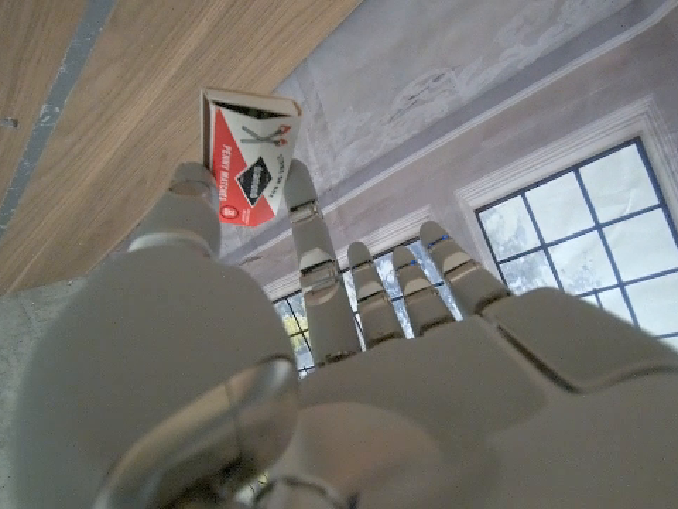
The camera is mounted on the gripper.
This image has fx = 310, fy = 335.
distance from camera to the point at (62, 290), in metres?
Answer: About 0.857 metres from the camera.
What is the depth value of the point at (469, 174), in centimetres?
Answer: About 40.0 centimetres.
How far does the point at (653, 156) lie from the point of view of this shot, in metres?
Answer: Looks like 0.320 metres.
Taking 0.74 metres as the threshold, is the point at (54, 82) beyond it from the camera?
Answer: No
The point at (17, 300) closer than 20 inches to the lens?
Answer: No
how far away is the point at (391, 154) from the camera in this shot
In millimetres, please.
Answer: It's about 442 millimetres away.
